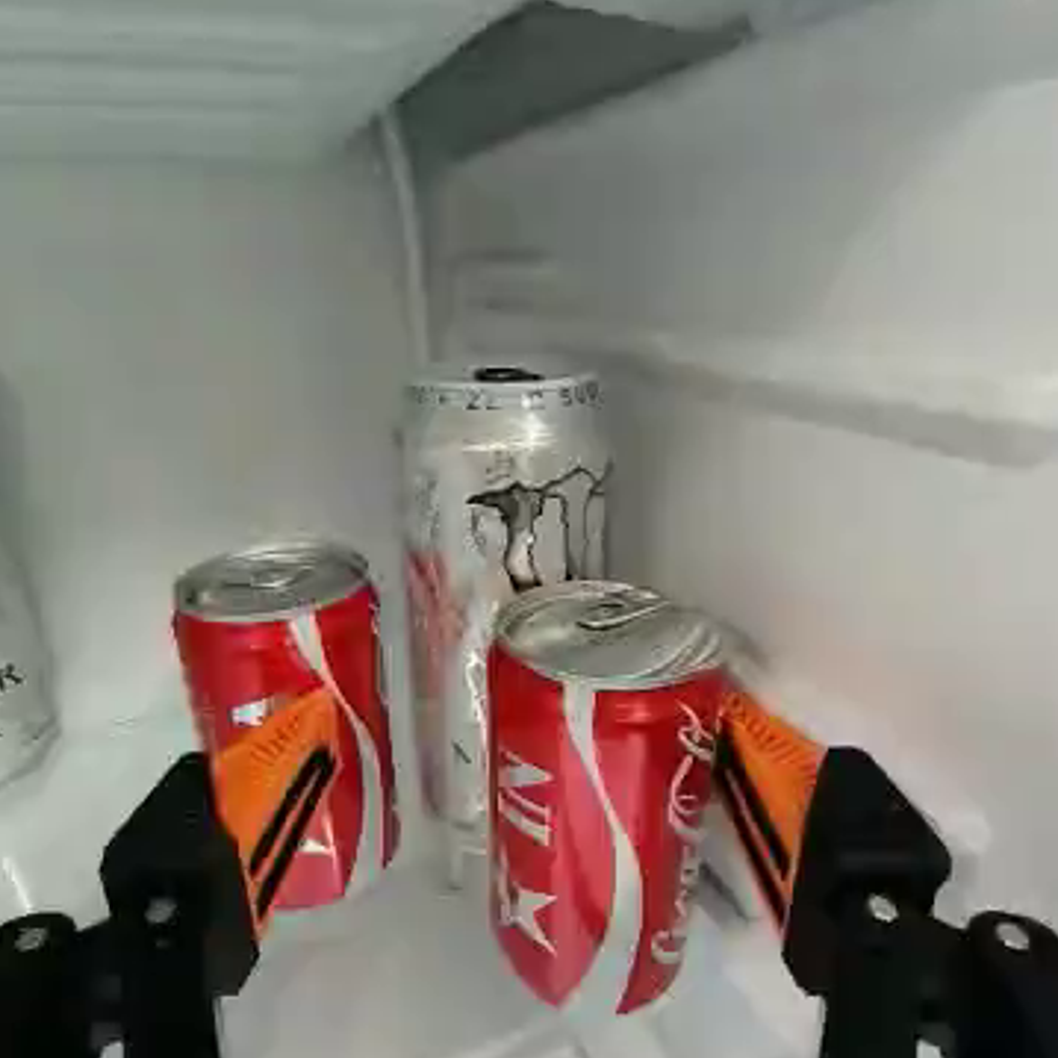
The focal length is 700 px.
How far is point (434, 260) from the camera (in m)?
0.318
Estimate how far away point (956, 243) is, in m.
0.122
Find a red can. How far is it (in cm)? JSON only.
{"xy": [599, 670], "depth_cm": 14.9}
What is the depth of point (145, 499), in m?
0.310
